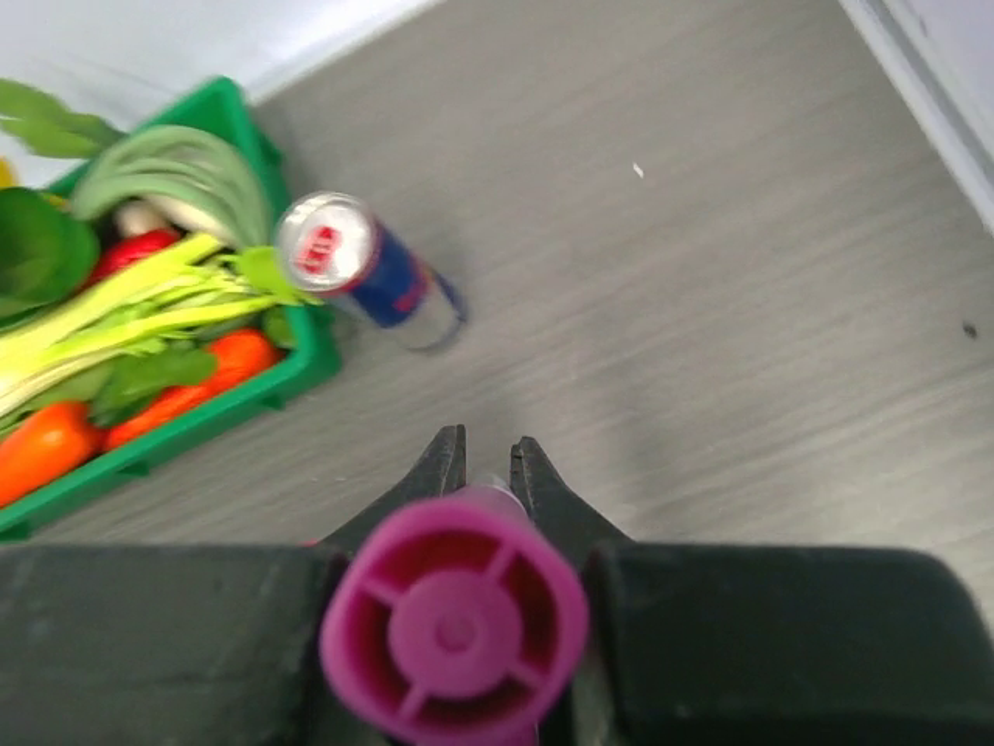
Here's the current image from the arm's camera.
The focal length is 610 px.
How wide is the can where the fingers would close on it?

4.6 centimetres or so.

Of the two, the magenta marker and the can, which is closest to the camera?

The magenta marker is in front.

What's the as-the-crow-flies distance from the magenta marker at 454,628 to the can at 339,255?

My estimate is 26.8 centimetres.

